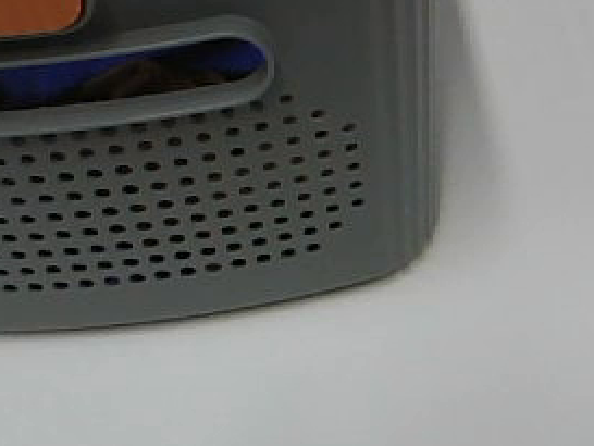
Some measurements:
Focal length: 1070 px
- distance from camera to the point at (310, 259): 43.9cm
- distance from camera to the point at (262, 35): 34.5cm
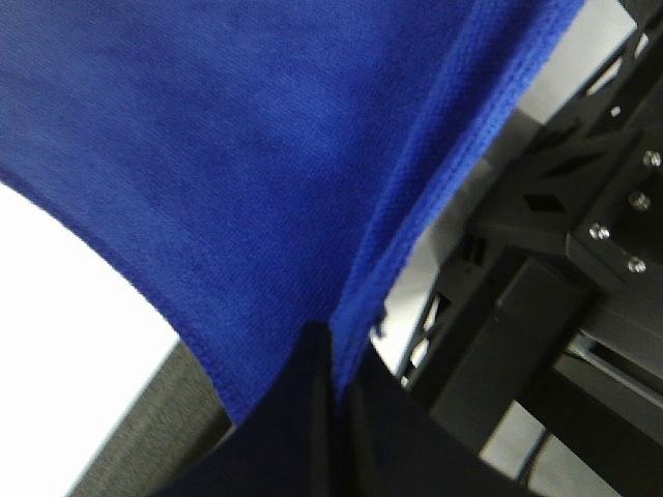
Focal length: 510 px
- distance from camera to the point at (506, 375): 37.0cm
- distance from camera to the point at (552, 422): 36.1cm
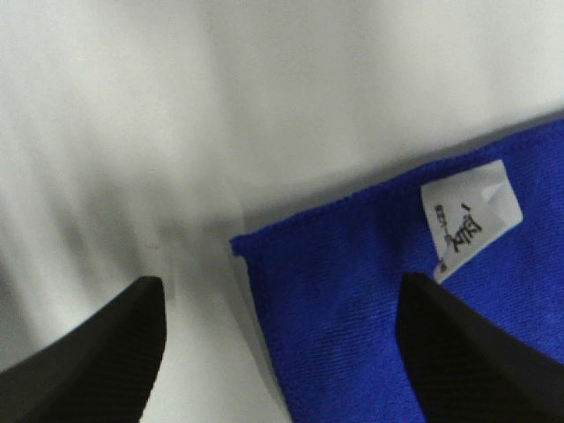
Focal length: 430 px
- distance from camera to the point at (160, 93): 12.0cm
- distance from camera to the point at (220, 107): 12.2cm
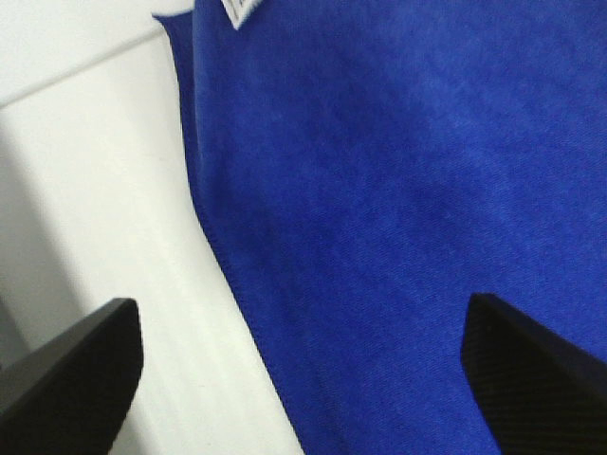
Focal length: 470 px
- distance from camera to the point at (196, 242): 27.4cm
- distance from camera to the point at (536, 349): 9.0cm
